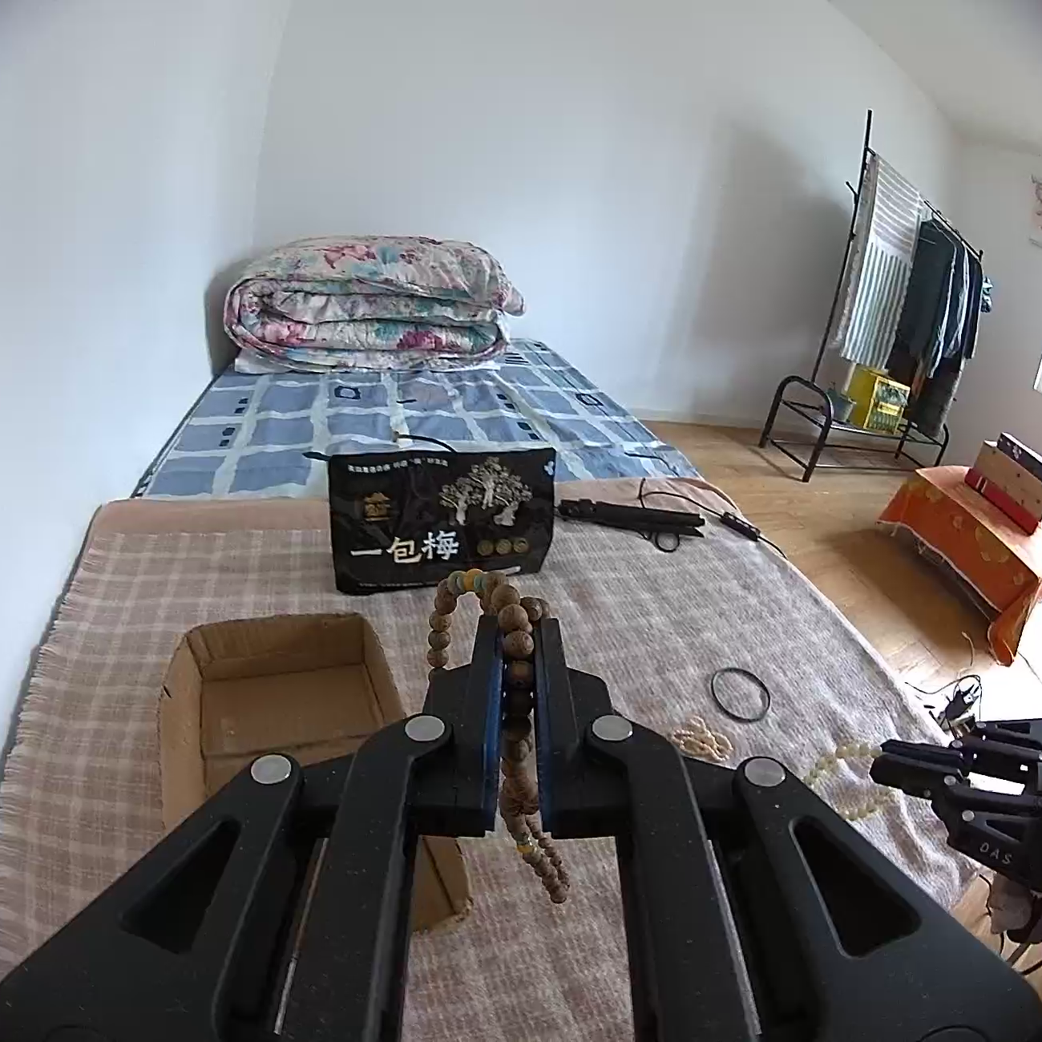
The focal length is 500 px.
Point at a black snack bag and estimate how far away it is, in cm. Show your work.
Location: (416, 515)
Endpoints: (331, 525), (554, 510)
Apparent size = √((554 − 331)² + (525 − 510)²) = 224 px
Actual size ≈ 23.3 cm
Distance from the camera = focal length × actual size ÷ apparent size = 500 × 23.3 ÷ 224 = 52.0 cm
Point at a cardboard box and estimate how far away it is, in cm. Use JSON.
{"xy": [300, 685], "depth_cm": 37.3}
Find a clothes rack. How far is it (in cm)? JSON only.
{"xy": [817, 413], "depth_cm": 187.6}
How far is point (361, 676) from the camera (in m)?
0.395
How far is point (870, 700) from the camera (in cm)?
43.1
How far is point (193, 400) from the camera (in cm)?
89.7
